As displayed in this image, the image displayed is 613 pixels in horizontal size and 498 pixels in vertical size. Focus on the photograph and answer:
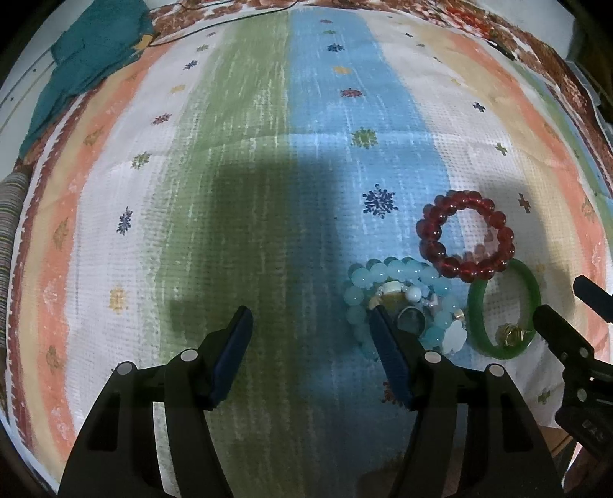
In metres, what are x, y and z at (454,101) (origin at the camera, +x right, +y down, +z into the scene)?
(0.151, -0.158, 0.174)

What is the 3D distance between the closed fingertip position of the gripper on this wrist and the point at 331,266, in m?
0.030

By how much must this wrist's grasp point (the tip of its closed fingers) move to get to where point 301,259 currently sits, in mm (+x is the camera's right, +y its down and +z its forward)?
(-5, -31, 4)

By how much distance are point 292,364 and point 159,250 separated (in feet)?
0.365

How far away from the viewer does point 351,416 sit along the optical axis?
0.107 metres

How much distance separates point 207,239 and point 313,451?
0.469ft

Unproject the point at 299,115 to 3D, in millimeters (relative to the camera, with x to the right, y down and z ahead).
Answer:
(-9, -111, 169)

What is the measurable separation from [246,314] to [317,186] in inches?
3.56

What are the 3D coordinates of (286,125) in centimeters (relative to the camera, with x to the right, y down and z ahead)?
(-1.9, -10.0, 16.6)

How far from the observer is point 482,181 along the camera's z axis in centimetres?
14.6

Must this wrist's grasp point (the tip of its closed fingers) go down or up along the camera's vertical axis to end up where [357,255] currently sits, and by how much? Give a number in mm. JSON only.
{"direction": "up", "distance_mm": 33}

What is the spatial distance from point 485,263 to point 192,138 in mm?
240

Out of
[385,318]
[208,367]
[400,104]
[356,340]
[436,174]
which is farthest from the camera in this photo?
[400,104]

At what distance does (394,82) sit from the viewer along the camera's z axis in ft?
0.599

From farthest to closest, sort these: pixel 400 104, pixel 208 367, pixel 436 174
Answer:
pixel 400 104 > pixel 436 174 > pixel 208 367

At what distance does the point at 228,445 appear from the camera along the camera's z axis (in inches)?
3.77

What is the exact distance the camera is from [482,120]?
0.167 metres

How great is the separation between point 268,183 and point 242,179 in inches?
0.76

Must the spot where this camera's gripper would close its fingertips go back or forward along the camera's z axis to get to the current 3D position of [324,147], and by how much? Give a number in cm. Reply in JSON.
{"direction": "forward", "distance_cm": 2.8}

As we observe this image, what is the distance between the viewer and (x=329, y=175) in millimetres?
151

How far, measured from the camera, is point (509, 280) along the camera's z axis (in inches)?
4.93

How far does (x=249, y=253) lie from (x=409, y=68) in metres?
0.268

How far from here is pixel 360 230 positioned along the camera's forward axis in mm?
140

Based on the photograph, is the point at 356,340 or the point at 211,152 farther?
the point at 211,152

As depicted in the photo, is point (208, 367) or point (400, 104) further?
point (400, 104)

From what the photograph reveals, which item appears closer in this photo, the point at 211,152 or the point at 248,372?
the point at 248,372

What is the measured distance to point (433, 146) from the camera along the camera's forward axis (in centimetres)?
15.6
